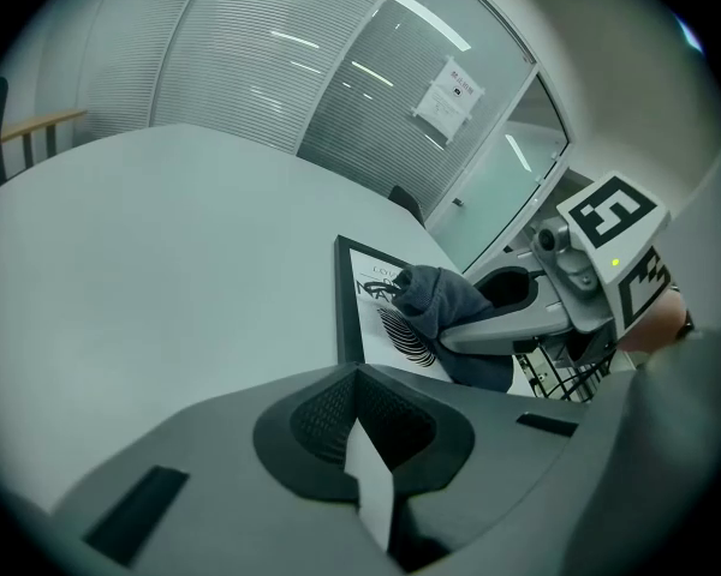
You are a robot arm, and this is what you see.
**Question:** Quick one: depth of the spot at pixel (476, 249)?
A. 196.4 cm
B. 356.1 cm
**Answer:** A

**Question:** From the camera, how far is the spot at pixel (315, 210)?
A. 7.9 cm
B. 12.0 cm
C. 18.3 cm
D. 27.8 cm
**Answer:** D

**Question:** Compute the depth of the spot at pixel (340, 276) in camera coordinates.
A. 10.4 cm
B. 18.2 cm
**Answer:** B

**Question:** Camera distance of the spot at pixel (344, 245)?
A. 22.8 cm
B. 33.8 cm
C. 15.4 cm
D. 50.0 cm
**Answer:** A

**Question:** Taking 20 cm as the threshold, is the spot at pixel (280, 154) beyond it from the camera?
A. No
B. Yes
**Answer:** B

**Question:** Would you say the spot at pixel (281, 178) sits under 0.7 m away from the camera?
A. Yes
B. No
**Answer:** A

